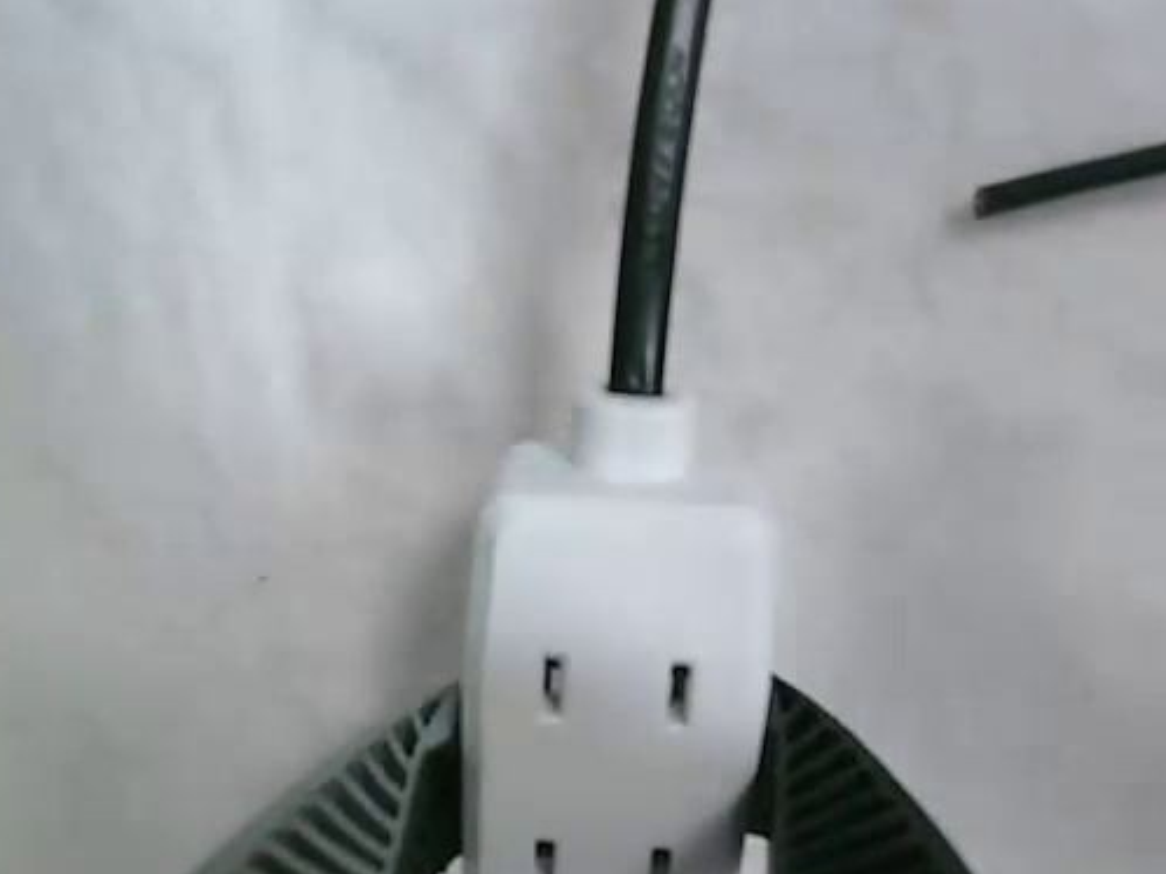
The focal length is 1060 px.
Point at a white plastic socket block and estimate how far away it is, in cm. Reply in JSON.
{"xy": [621, 619], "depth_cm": 9.7}
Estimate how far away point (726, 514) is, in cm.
9.6
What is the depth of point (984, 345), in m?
0.106
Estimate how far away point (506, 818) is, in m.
0.102
